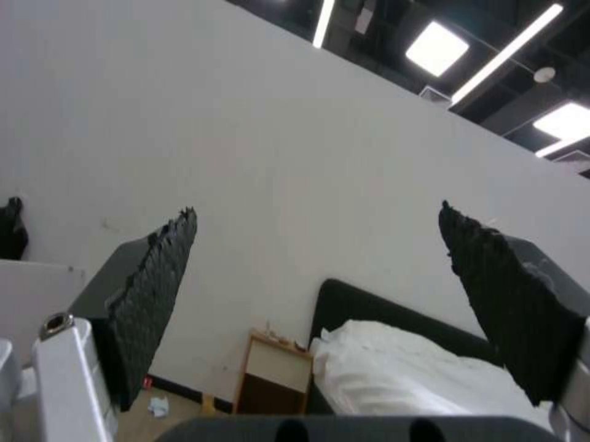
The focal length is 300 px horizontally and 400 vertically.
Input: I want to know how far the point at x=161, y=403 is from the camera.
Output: 1.57 m.
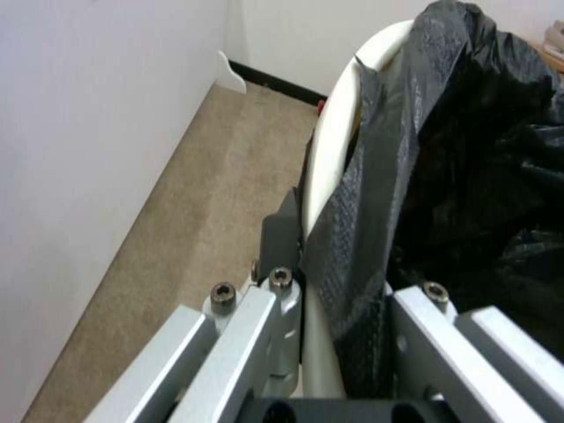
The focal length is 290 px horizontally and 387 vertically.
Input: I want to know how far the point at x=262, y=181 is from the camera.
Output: 0.87 m.
